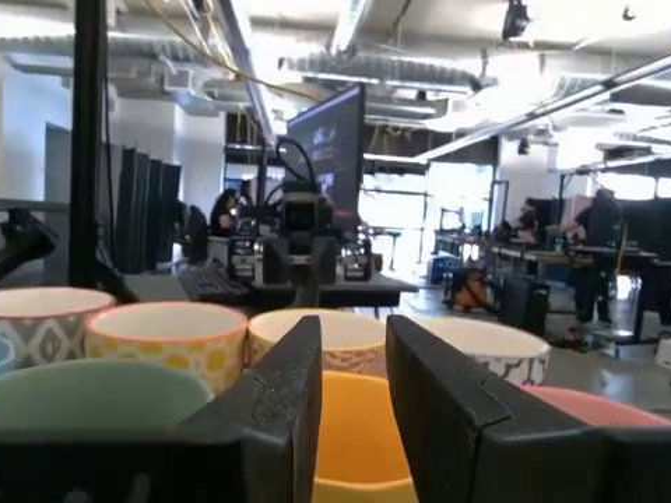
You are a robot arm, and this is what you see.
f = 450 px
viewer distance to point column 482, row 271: 5.656 m
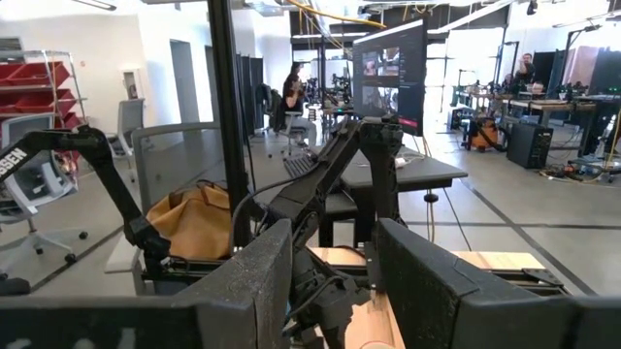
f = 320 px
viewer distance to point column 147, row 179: 1.325 m
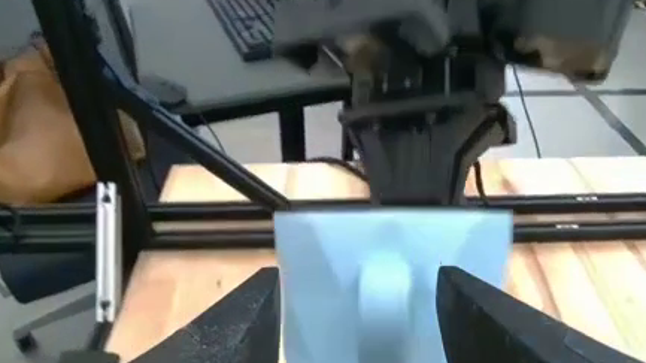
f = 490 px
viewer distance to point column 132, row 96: 0.481 m
